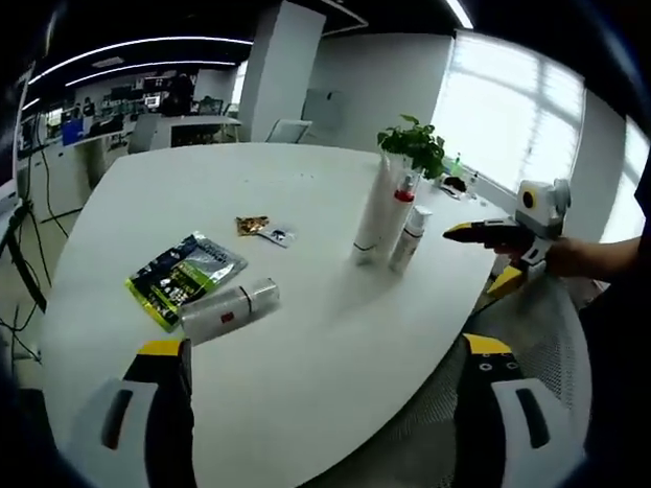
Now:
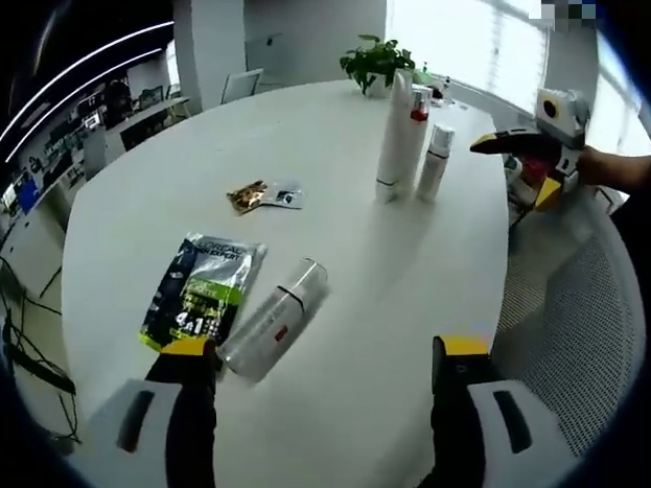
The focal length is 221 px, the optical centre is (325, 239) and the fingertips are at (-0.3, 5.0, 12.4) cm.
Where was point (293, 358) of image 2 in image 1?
[228, 340]
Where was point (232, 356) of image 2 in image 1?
[186, 318]
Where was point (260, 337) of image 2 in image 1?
[211, 312]
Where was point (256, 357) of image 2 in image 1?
[202, 324]
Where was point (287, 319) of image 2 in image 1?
[236, 309]
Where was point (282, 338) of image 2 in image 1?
[227, 321]
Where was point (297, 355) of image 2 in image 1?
[232, 339]
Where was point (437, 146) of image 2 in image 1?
[412, 226]
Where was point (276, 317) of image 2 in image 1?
[229, 303]
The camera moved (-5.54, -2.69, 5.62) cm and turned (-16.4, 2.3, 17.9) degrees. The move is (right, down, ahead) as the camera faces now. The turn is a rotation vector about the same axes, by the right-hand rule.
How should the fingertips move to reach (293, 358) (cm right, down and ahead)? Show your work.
Same point in image 1: (228, 340)
Lens distortion: too large to triangulate
Estimated depth ≈ 17.1 cm
Right of the camera ≈ -2.8 cm
Down from the camera ≈ 10.4 cm
From the fingertips = (right, down, depth) - fingertips = (-2.8, 10.4, 17.1) - (-0.3, 5.0, 12.4) = (-2.5, 5.4, 4.7) cm
Would closing now pinch that exact spot? no
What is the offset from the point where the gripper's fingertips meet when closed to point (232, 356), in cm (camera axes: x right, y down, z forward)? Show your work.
Same point in image 1: (186, 318)
Lens distortion: too large to triangulate
Estimated depth ≈ 14.4 cm
Right of the camera ≈ -7.2 cm
Down from the camera ≈ 9.1 cm
From the fingertips = (right, down, depth) - fingertips = (-7.2, 9.1, 14.4) - (-0.3, 5.0, 12.4) = (-6.9, 4.1, 2.0) cm
Would closing now pinch that exact spot? no
